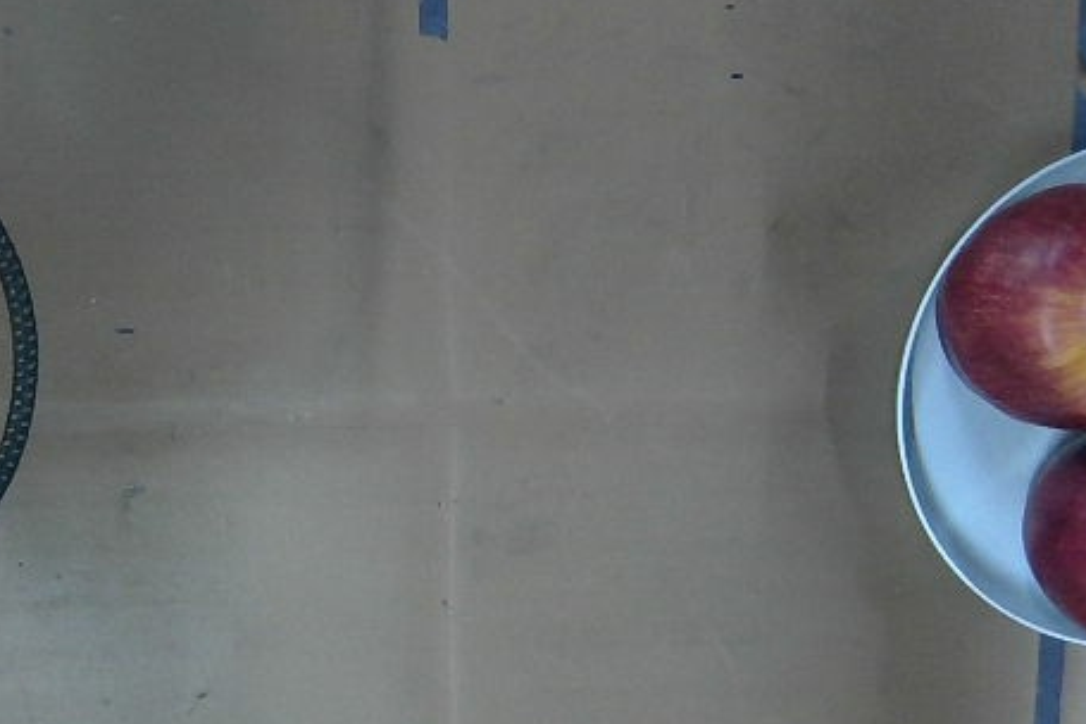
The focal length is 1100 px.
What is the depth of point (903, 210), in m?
0.40
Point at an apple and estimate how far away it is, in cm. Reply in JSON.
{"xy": [1049, 306], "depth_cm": 33.7}
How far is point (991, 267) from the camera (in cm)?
35.0
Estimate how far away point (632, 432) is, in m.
0.41
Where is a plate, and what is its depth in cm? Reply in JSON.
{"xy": [975, 458], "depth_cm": 40.4}
